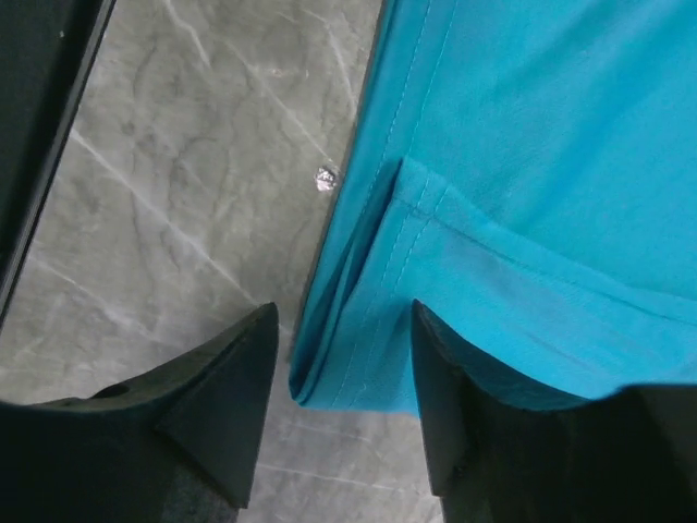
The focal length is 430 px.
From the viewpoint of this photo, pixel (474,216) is 15.2 cm away.
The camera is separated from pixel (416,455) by 18.8 cm.
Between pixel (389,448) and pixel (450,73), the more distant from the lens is pixel (389,448).
